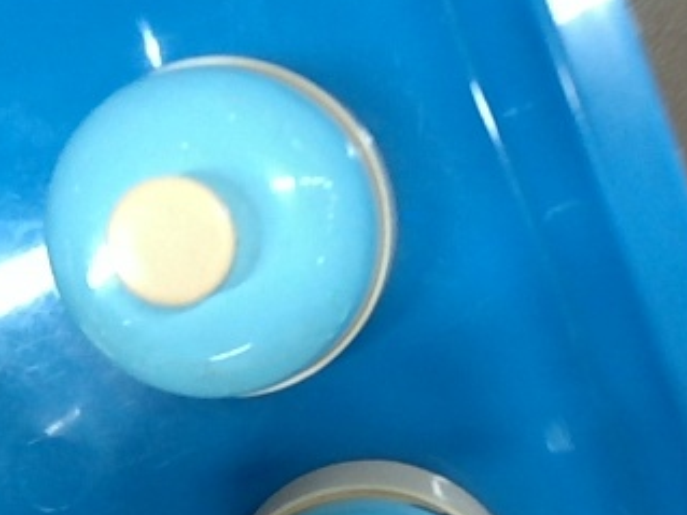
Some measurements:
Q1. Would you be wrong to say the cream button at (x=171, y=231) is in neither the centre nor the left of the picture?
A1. Yes.

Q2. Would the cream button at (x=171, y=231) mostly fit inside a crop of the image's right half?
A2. No.

